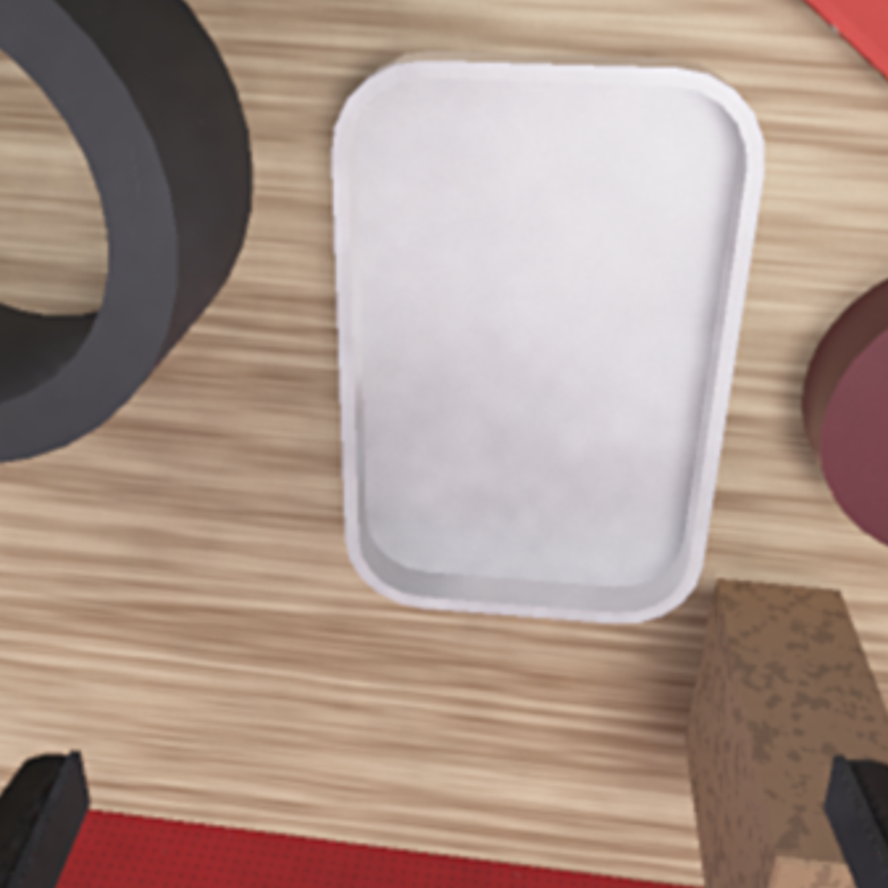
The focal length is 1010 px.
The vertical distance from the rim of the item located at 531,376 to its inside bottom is 0.4 in.
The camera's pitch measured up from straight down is 30°.
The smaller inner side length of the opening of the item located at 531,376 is 3.0 in.
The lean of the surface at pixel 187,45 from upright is 0°.
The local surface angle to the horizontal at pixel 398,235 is 0°.
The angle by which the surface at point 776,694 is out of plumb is 0°.
